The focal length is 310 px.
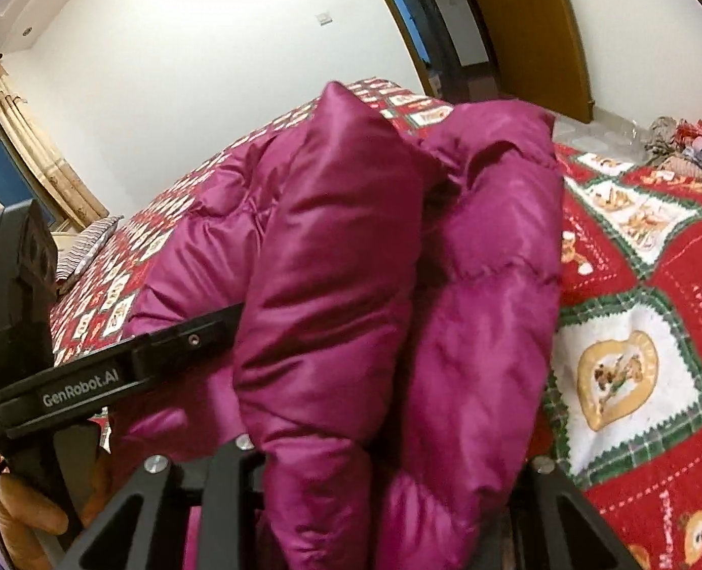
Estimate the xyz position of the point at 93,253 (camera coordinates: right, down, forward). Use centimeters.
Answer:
(-134.3, -19.2, 120.6)

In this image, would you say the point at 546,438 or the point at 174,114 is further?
the point at 174,114

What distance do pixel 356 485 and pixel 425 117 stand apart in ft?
1.421

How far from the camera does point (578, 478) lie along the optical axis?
6.8cm

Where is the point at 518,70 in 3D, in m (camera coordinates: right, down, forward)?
(1.279, -1.682, 1.702)

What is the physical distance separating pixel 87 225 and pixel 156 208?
1218 mm

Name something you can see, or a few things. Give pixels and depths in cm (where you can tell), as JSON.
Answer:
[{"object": "bed", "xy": [659, 314]}, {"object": "jacket", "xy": [334, 263], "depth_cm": 7.1}]

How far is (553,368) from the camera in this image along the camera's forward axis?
0.102m

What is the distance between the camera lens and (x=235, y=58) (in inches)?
61.93

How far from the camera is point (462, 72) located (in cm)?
295.2

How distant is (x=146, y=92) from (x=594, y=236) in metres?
2.532

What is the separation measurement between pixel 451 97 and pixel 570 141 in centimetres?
146.7

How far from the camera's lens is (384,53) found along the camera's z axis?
168.6cm

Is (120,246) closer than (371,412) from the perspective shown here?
No

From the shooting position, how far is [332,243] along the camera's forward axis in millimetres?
71

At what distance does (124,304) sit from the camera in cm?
39.1

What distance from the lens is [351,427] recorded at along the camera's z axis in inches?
2.61
